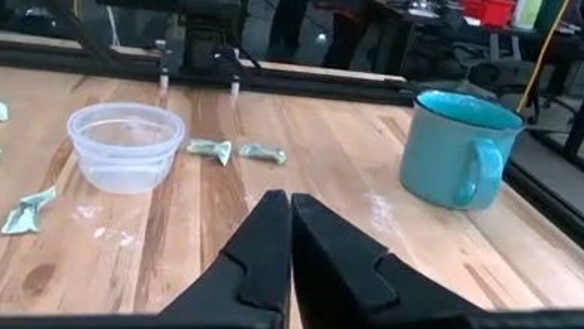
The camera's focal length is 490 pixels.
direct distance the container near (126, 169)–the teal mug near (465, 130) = 316 mm
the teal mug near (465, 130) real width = 94 mm
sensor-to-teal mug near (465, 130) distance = 457 mm
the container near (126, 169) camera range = 430 mm
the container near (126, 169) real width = 87 mm
